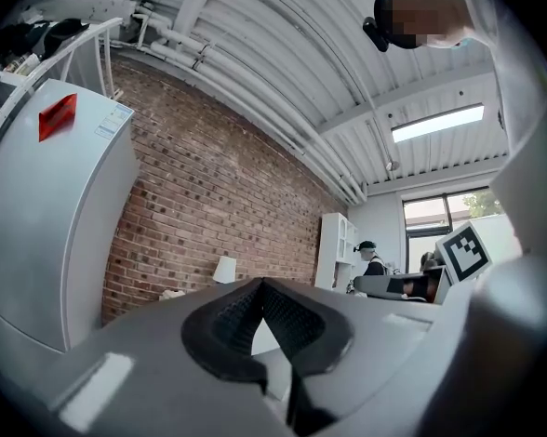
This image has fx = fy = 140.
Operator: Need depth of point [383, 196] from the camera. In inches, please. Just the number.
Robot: 104
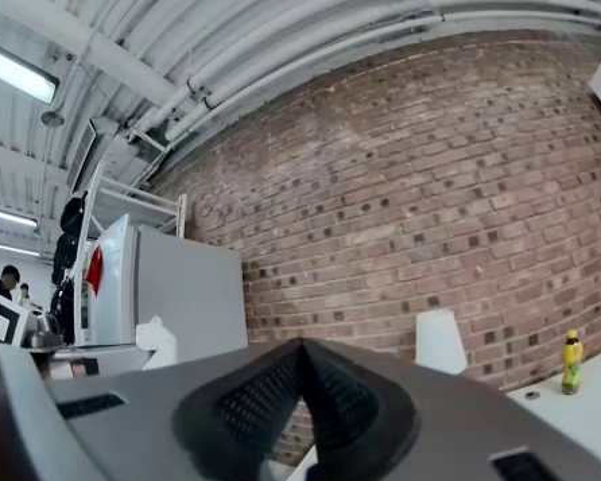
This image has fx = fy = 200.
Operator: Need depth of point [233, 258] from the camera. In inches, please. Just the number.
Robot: 37
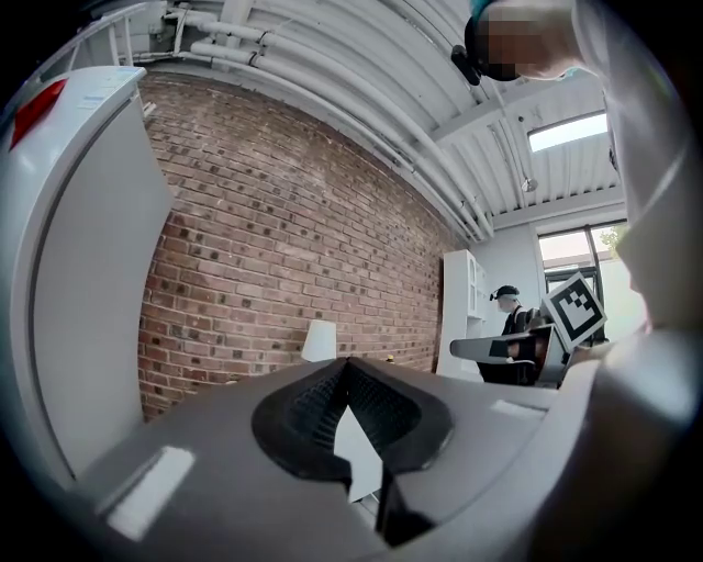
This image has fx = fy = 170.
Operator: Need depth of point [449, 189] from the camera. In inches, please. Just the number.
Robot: 59
